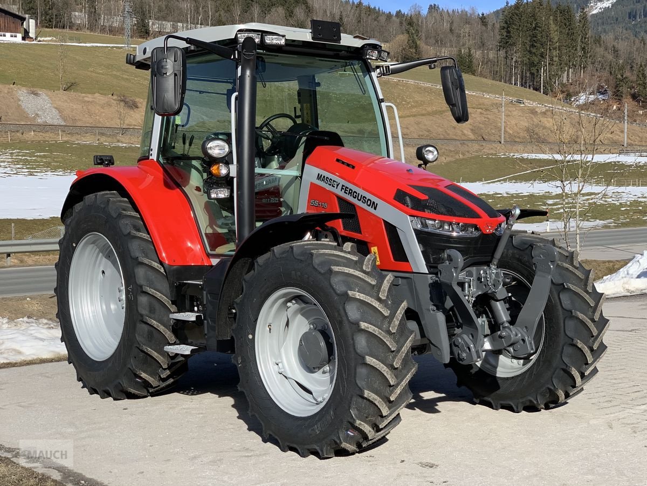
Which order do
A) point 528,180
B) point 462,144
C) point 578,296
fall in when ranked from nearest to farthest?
point 578,296, point 528,180, point 462,144

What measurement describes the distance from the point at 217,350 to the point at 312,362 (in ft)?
2.70

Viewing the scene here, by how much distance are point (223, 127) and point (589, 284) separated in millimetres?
2903

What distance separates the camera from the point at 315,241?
484cm

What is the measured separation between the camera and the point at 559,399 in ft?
17.9

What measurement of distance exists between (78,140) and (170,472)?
5760 centimetres

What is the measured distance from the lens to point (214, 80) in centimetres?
604

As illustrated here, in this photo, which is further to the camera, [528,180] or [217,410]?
[528,180]

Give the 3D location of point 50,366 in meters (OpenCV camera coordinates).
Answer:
(-2.57, 1.17, 7.46)

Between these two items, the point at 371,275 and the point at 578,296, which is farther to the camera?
the point at 578,296

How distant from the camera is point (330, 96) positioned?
6.18 meters

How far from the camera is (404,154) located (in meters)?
6.26

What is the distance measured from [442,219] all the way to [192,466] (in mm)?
2122

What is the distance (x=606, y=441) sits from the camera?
4.89 m

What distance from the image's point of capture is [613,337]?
8.69 m

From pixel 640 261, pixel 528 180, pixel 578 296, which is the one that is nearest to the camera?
pixel 578 296

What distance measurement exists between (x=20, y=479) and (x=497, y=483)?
258cm

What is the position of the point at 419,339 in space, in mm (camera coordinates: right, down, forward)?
(591, 594, 4883)

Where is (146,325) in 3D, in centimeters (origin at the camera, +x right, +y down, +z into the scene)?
(-129, 60, 575)

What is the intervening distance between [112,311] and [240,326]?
2.17 m

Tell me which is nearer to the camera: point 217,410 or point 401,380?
point 401,380

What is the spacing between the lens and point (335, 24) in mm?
5898

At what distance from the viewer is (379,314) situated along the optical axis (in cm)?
438
